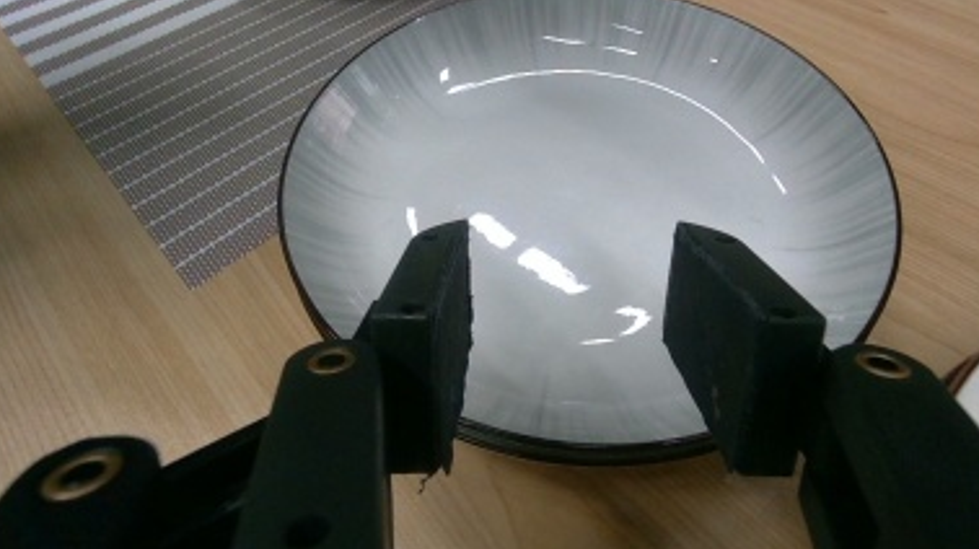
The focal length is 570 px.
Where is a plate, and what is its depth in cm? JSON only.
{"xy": [573, 117], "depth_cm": 21.6}
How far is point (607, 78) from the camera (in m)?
0.223
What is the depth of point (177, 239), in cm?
20.3
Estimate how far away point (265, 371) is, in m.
0.172
